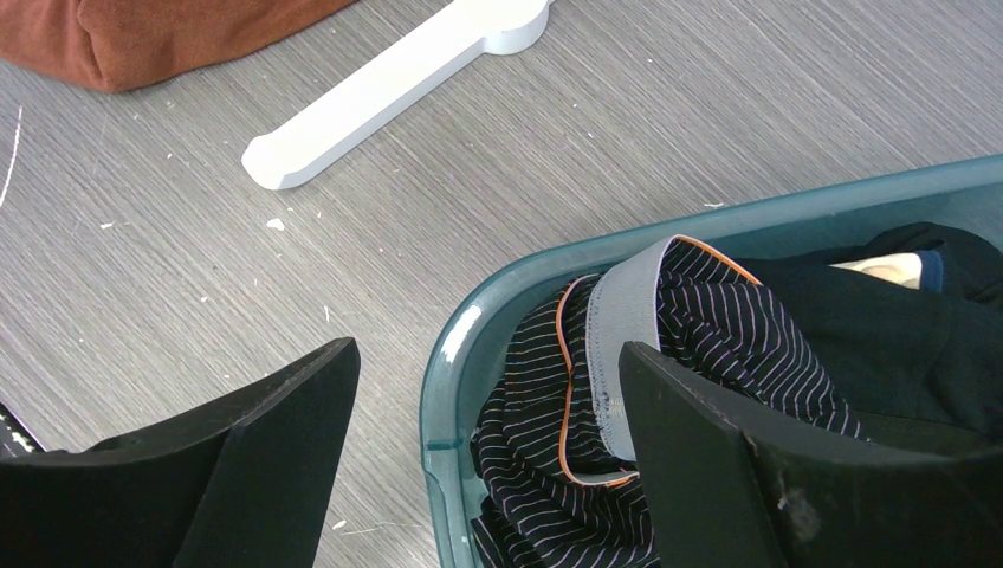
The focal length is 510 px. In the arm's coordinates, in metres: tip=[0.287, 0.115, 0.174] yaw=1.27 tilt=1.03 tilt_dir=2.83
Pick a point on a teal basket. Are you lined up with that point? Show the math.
Teal basket: at (949, 194)
Where the gripper would land if lowered straight down: (483, 358)
Offset right in the image ≈ 0.218 m
Offset up in the image ≈ 0.076 m
Image right, in the arm's axes = (cos(yaw), sin(yaw)) = (cos(1.27), sin(1.27)) = (0.296, 0.955)
Image up, in the arm's axes = (-sin(yaw), cos(yaw)) = (-0.955, 0.296)
Move = offset right * image right + offset up * image up = 0.218 * (0.296, 0.955) + 0.076 * (-0.955, 0.296) = (-0.008, 0.231) m
Goal = tip + move = (0.287, 0.115) + (-0.008, 0.231) = (0.279, 0.346) m
Length of the move = sqrt((-0.008)^2 + 0.231^2) = 0.231 m
Lined up (within 0.02 m)? 0.231 >= 0.02, so no
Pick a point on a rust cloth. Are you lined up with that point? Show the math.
Rust cloth: at (112, 46)
Where the gripper would land if lowered straight down: (483, 358)
Offset right in the image ≈ -0.212 m
Offset up in the image ≈ 0.177 m
Image right, in the arm's axes = (cos(yaw), sin(yaw)) = (cos(1.27), sin(1.27)) = (0.296, 0.955)
Image up, in the arm's axes = (-sin(yaw), cos(yaw)) = (-0.955, 0.296)
Move = offset right * image right + offset up * image up = -0.212 * (0.296, 0.955) + 0.177 * (-0.955, 0.296) = (-0.232, -0.150) m
Goal = tip + move = (0.287, 0.115) + (-0.232, -0.150) = (0.055, -0.035) m
Length of the move = sqrt((-0.232)^2 + (-0.150)^2) = 0.276 m
Lined up (within 0.02 m)? 0.276 >= 0.02, so no
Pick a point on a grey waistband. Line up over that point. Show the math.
Grey waistband: at (621, 320)
Where the gripper would land if lowered straight down: (483, 358)
Offset right in the image ≈ 0.053 m
Offset up in the image ≈ 0.014 m
Image right, in the arm's axes = (cos(yaw), sin(yaw)) = (cos(1.27), sin(1.27)) = (0.296, 0.955)
Image up, in the arm's axes = (-sin(yaw), cos(yaw)) = (-0.955, 0.296)
Move = offset right * image right + offset up * image up = 0.053 * (0.296, 0.955) + 0.014 * (-0.955, 0.296) = (0.002, 0.055) m
Goal = tip + move = (0.287, 0.115) + (0.002, 0.055) = (0.289, 0.170) m
Length of the move = sqrt(0.002^2 + 0.055^2) = 0.055 m
Already lined up (within 0.02 m)? 0.055 >= 0.02, so no
